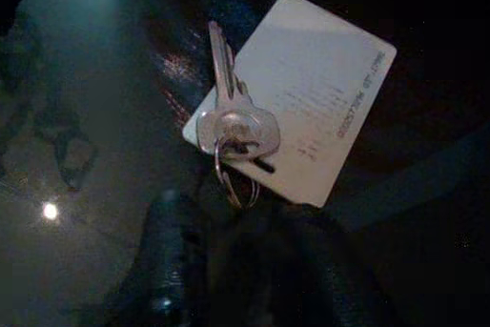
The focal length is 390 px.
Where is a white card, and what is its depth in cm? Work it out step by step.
Location: (311, 68)
Opposite edges: (236, 70), (360, 129)
Span in the image = √((360 − 236)² + (129 − 70)²) = 137 px
Actual span ≈ 5.1 cm
Depth = focal length × actual span ÷ span in the image = 390 × 5.1 ÷ 137 = 14.5 cm
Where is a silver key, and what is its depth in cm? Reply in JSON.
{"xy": [236, 122], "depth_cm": 12.7}
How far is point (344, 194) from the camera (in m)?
0.136
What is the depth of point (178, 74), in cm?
13.8
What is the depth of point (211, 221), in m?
0.121
